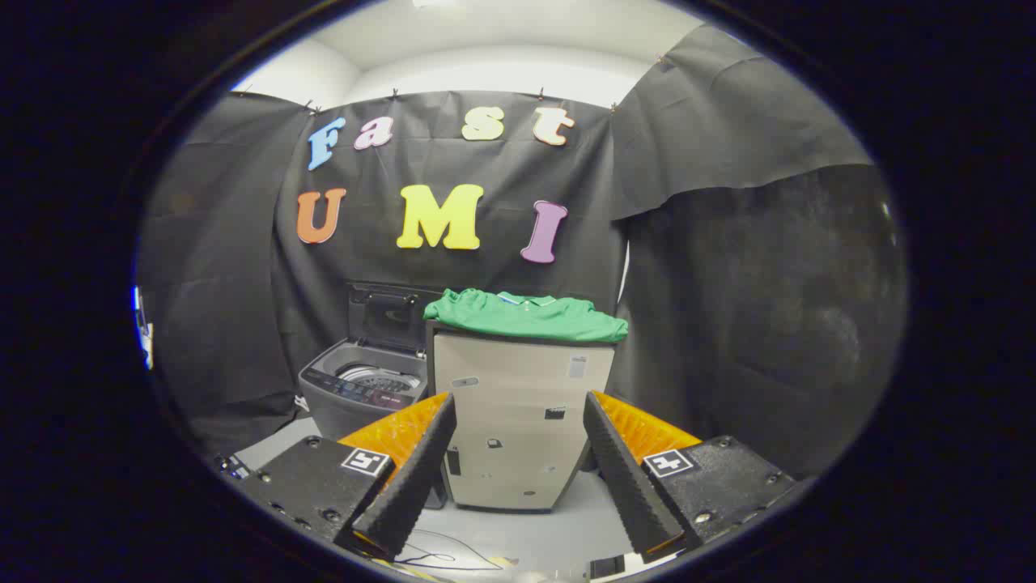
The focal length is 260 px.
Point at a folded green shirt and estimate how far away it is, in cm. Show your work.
Location: (526, 316)
Edge pixels: (425, 307), (628, 325)
Span in the image = sqrt((628 - 425)**2 + (325 - 307)**2) = 204 px
True span ~ 41.5 cm
Distance from the camera = focal length * true span / span in the image = 260 * 41.5 / 204 = 52.9 cm
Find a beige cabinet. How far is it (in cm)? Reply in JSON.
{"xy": [519, 421], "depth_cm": 52.5}
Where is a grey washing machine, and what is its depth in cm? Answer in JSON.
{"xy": [363, 389], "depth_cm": 53.3}
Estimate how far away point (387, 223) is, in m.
0.984
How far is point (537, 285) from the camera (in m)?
1.138
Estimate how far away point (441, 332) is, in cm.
47.8
